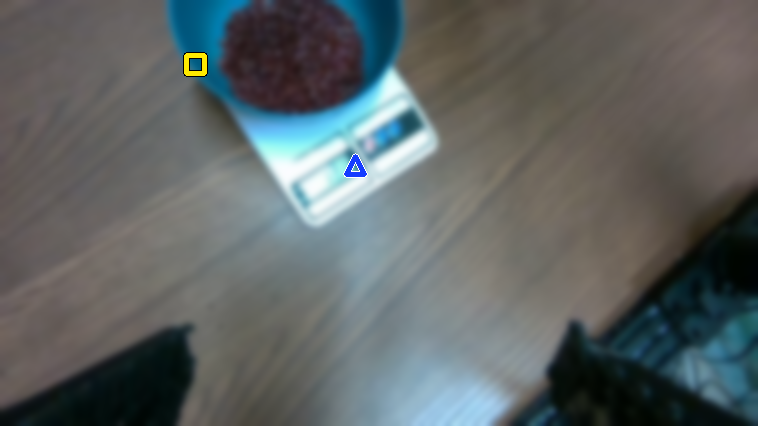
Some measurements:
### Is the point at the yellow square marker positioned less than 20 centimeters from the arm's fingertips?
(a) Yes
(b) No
b

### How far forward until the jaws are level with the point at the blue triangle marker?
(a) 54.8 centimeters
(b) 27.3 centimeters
b

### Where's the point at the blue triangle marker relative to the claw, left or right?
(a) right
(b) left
b

